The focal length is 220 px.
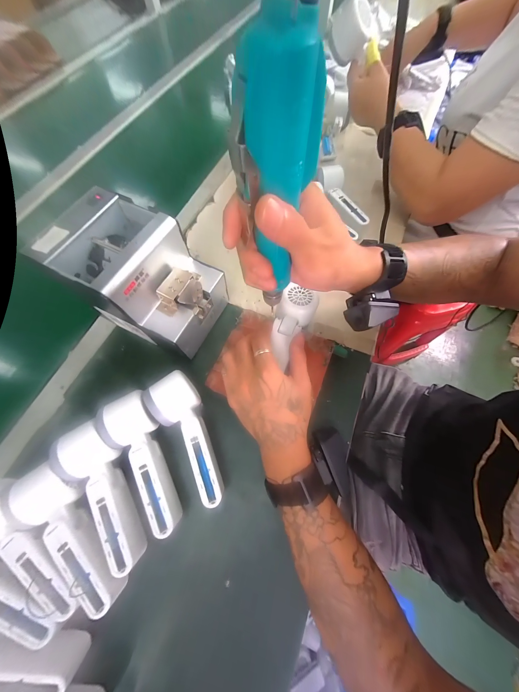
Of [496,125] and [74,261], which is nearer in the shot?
[74,261]

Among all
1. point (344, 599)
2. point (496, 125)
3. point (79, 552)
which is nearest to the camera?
point (344, 599)

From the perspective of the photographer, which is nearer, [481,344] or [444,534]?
[444,534]

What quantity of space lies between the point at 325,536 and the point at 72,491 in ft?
0.92

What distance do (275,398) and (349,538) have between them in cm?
16.3

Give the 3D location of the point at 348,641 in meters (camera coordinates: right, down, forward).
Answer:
(0.077, 0.255, 0.190)

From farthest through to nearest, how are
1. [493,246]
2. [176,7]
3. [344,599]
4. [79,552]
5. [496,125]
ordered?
[176,7] > [496,125] > [493,246] > [79,552] > [344,599]

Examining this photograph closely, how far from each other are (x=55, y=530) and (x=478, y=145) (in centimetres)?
72.4

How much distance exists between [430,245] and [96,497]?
0.48 meters

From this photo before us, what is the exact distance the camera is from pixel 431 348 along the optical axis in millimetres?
1116

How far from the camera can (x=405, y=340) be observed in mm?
883

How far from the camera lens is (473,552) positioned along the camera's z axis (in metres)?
0.28

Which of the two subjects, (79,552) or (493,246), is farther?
(493,246)

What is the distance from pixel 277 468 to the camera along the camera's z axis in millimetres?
240

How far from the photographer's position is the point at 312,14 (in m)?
0.09

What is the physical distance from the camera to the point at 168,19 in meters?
0.98

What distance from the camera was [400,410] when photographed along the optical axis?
1.405 ft

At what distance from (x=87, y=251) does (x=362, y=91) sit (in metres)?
0.56

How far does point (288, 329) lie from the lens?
30.6cm

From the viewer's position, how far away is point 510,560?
0.20m

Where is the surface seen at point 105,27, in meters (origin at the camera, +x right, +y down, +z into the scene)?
(-0.708, -1.466, 1.013)

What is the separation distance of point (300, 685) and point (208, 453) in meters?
0.83

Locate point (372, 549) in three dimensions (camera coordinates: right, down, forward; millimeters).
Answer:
(183, 328, 356)
